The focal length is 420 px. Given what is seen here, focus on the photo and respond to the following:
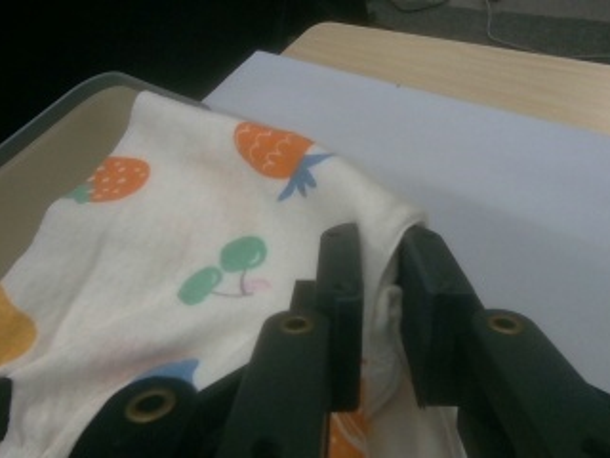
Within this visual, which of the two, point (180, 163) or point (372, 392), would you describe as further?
point (180, 163)

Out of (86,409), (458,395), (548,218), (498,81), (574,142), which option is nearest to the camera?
(458,395)

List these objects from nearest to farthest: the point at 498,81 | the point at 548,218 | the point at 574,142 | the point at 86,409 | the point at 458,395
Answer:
the point at 458,395 → the point at 86,409 → the point at 548,218 → the point at 574,142 → the point at 498,81

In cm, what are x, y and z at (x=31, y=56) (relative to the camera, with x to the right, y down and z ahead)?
(-62.0, -39.4, 99.7)

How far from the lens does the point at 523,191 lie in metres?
0.26

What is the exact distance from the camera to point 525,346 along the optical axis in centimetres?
5.9

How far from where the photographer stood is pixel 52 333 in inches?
4.99

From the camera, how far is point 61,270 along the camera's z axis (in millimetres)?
135

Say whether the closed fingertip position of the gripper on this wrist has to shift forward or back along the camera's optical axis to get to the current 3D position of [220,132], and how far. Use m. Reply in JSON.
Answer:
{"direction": "forward", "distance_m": 0.040}

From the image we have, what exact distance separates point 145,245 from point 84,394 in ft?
0.16

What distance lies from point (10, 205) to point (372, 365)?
15.26 inches

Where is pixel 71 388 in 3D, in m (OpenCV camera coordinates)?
(-0.062, 0.043, 0.116)

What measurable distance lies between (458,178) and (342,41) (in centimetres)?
27.4

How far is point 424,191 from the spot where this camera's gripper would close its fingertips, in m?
0.20

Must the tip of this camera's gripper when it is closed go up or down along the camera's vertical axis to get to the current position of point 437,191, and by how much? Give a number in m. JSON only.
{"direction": "up", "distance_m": 0.033}

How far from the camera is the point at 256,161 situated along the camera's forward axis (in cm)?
13.6

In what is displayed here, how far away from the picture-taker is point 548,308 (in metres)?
0.22

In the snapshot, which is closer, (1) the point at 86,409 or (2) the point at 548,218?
(1) the point at 86,409

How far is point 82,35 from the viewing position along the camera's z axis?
1051mm

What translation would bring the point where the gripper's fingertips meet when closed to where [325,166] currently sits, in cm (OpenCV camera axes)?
(-1.3, -2.3, 0.1)

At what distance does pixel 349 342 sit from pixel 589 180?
0.839 feet

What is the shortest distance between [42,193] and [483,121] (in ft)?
1.24

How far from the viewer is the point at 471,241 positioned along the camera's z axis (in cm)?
25.6

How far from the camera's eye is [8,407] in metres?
0.11

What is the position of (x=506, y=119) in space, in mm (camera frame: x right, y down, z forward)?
(154, -84, 303)

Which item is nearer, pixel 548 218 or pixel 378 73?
pixel 548 218

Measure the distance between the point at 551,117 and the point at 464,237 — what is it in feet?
0.47
